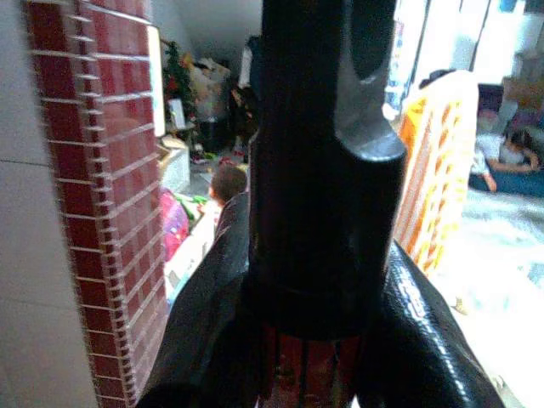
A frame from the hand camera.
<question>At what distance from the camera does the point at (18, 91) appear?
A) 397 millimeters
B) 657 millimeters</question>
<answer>A</answer>
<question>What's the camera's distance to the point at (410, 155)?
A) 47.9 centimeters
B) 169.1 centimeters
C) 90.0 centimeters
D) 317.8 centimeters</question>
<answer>C</answer>
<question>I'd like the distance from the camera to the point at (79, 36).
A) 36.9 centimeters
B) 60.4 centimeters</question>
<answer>A</answer>
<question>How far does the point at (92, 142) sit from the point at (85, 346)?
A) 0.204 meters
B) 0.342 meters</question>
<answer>B</answer>
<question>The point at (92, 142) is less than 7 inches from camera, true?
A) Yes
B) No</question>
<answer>B</answer>
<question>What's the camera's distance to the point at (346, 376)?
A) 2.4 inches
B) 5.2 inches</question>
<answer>A</answer>
